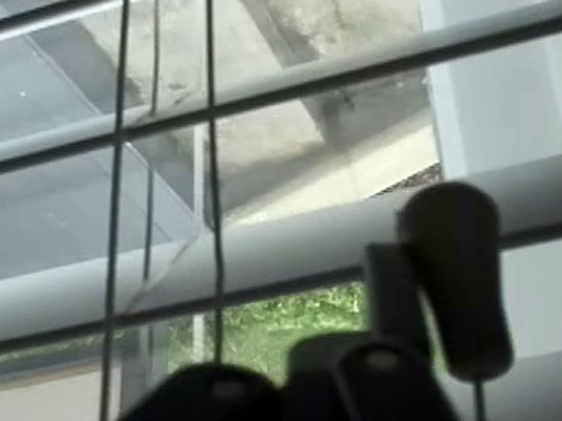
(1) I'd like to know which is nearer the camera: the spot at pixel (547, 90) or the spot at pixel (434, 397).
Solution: It's the spot at pixel (434, 397).
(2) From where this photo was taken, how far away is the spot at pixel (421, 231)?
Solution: It's about 16.5 cm away.
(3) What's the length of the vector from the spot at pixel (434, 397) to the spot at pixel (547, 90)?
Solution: Just about 15.7 cm.
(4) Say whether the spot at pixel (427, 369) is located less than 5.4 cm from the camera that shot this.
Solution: No
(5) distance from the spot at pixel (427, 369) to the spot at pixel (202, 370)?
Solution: They're about 2.7 cm apart.
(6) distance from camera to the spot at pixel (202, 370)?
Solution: 12.1 cm from the camera.
